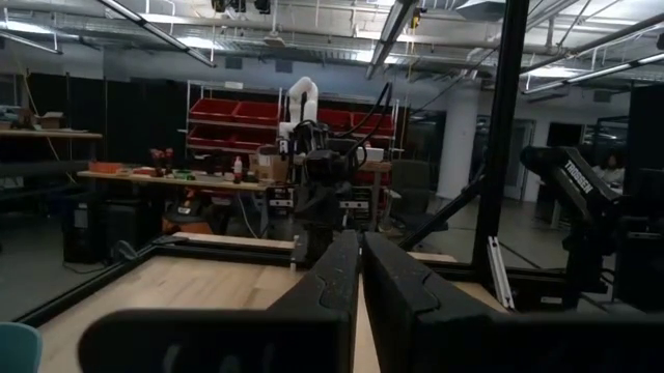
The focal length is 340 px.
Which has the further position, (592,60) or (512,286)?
(592,60)

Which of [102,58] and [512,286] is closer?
[512,286]

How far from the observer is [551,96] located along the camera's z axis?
4.595 m

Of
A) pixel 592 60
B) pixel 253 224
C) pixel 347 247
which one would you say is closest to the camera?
pixel 347 247

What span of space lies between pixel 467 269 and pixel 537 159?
0.933ft

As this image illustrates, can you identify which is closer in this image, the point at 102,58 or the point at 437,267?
the point at 437,267

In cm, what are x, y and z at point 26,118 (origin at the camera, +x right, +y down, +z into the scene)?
(-293.9, -68.0, 318.2)

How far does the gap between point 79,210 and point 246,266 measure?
2542mm

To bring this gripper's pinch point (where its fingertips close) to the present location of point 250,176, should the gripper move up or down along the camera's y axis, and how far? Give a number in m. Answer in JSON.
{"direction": "up", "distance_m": 0.137}

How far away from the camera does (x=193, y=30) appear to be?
13.888 feet

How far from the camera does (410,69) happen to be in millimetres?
4498

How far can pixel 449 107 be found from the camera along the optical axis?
465.2cm

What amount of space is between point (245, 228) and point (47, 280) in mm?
1397

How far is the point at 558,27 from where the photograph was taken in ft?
11.652

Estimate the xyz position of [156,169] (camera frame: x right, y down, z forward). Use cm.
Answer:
(-147.2, -16.8, 276.9)

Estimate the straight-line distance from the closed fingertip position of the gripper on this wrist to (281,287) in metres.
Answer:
0.543

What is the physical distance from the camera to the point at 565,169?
2.344 feet

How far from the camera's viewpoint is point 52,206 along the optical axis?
124.52 inches

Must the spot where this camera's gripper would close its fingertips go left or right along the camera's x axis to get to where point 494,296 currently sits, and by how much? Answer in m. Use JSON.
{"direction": "right", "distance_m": 0.303}

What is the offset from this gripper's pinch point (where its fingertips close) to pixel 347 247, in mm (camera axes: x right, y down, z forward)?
(-7, -3, -18)

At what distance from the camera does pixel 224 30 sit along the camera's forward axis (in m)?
4.249

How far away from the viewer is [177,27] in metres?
4.199

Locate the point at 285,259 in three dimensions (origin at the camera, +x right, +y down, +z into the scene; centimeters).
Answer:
(-10.5, 15.1, 72.9)

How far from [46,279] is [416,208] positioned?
298.3cm

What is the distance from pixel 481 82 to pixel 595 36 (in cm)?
129.9

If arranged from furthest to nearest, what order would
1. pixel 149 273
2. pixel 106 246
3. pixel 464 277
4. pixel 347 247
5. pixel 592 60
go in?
pixel 592 60 > pixel 106 246 > pixel 464 277 > pixel 149 273 > pixel 347 247

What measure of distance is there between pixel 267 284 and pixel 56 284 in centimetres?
234.2
